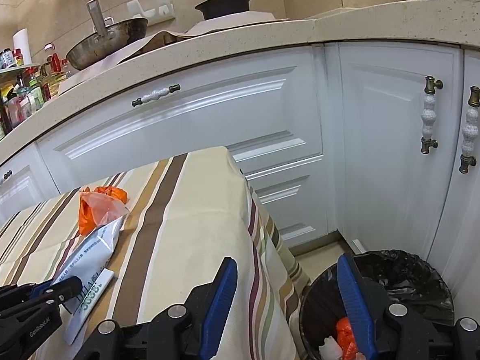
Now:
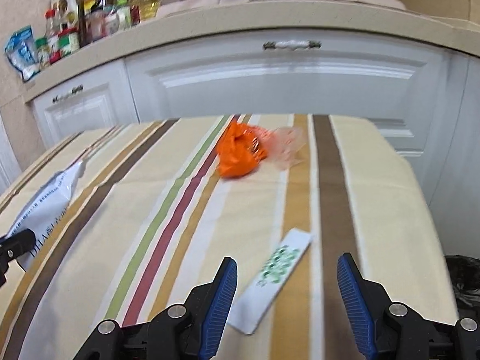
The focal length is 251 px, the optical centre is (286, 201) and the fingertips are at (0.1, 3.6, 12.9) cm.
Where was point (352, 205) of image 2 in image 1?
[156, 240]
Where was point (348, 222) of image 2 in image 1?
[148, 257]
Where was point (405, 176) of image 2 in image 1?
[226, 197]
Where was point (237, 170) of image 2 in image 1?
[89, 228]
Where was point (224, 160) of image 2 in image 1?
[80, 222]
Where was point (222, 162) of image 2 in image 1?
[79, 224]
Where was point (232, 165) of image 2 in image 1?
[84, 225]
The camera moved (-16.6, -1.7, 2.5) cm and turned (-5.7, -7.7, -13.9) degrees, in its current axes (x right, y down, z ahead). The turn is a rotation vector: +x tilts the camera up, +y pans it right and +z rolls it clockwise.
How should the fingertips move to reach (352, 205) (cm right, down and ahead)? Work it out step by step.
Match in image 1: (156, 240)
Lens distortion: too large to triangulate
Depth by eye ~ 23.0 cm
Right of the camera ~ 6.3 cm
Down from the camera ~ 0.3 cm
From the fingertips = (right, down, depth) - fingertips = (6.3, 0.3, 23.0) - (0.1, 3.6, 12.9) = (6.2, -3.3, 10.1) cm
Between the fingers? no
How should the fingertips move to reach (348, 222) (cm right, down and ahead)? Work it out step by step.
Match in image 1: (148, 257)
Lens distortion: too large to triangulate
Depth by eye ~ 21.2 cm
Right of the camera ~ 5.4 cm
Down from the camera ~ 1.8 cm
From the fingertips = (right, down, depth) - fingertips = (5.4, 1.8, 21.2) - (0.1, 3.6, 12.9) = (5.3, -1.8, 8.3) cm
Between the fingers? no
